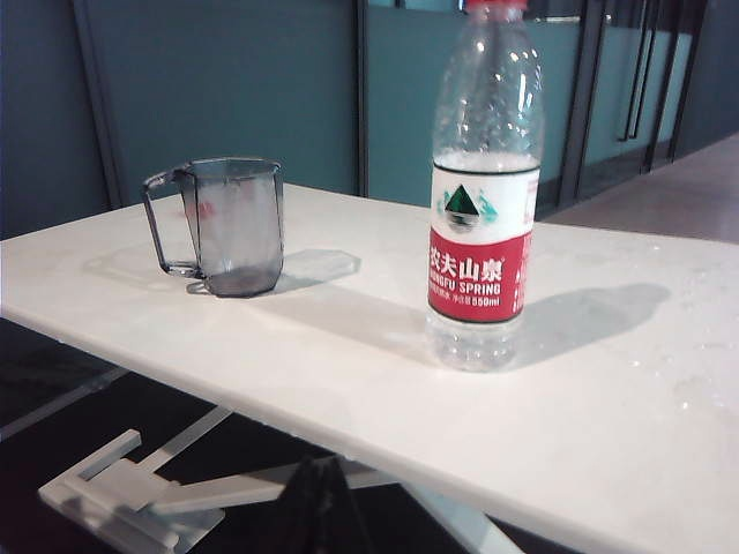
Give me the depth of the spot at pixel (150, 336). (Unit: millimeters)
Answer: 376 millimeters.
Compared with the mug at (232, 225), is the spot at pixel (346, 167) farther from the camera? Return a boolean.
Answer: True
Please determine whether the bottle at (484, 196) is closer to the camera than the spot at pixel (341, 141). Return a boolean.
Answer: True
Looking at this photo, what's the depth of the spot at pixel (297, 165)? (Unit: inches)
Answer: 72.9 inches.
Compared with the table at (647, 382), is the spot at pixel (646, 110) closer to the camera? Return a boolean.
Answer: False
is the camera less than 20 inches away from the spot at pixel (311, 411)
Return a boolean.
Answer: True
